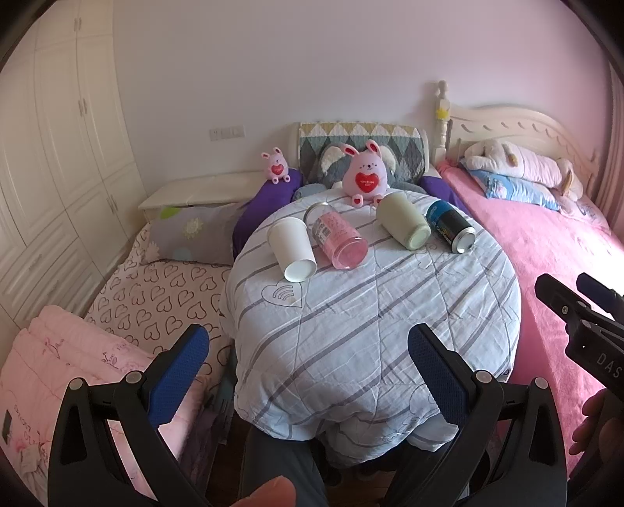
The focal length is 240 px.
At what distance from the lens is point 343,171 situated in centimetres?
108.1

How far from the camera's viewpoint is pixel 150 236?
1183 mm

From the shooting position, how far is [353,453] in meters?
0.315

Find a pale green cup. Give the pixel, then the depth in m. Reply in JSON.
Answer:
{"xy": [403, 226], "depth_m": 0.415}

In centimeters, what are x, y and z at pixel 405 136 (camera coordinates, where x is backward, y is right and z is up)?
(-109.0, 52.7, 64.1)

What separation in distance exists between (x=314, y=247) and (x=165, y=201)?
4.523 feet

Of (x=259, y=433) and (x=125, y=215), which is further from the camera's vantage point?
(x=125, y=215)

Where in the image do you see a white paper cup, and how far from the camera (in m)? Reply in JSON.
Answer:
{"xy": [291, 248], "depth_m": 0.372}

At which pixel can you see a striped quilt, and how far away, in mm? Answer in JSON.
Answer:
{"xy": [371, 312], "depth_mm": 334}

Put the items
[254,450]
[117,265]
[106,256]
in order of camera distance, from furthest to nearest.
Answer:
[117,265] → [106,256] → [254,450]

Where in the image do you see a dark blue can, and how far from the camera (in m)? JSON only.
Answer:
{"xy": [450, 226], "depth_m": 0.406}

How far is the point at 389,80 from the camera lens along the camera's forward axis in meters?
1.015

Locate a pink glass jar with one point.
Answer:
[337,240]

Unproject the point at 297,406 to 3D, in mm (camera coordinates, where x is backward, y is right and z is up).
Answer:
(-295, -13, -214)

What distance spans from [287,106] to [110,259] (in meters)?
1.708

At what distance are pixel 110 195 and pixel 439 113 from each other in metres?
2.317

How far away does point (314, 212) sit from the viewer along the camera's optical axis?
44.2 cm

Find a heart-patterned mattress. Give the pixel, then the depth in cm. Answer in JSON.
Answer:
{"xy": [163, 296], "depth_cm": 97.1}

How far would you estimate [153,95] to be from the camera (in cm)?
119.5

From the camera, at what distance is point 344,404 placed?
0.255 meters

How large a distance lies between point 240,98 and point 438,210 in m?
1.357

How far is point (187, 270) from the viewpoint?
1096mm

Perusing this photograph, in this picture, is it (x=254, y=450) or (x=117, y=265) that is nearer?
(x=254, y=450)
